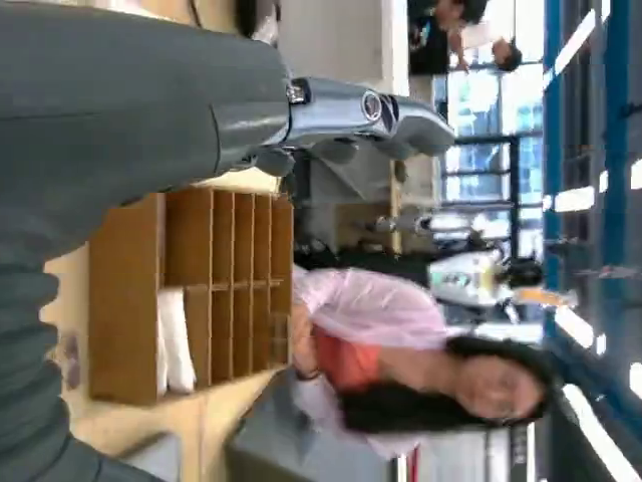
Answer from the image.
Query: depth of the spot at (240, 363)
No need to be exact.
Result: approximately 19in
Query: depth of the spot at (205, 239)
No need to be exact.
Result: approximately 17in
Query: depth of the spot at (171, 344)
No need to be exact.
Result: approximately 17in
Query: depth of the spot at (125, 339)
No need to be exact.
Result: approximately 15in
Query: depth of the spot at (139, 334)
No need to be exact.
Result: approximately 15in
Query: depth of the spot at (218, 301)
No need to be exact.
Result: approximately 18in
